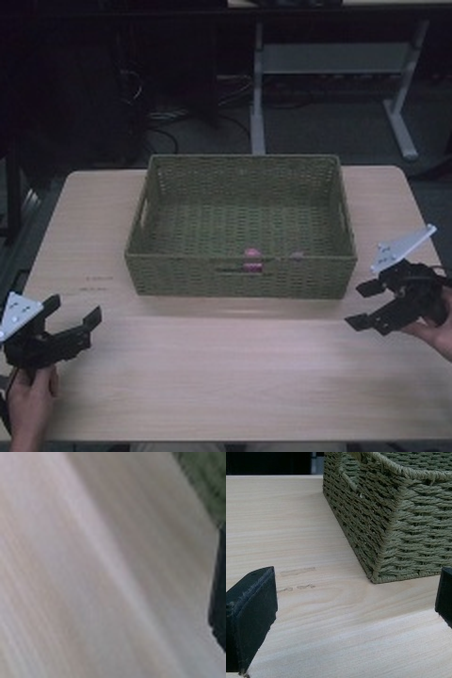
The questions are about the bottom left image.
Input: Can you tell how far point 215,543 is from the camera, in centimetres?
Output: roughly 21.5 cm
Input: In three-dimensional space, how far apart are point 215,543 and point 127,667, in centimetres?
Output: roughly 6.3 cm
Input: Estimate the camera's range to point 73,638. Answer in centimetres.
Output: roughly 20.0 cm
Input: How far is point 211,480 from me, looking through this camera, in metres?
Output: roughly 0.204 m
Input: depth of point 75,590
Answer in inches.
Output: roughly 8.0 in
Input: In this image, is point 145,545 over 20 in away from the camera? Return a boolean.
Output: false
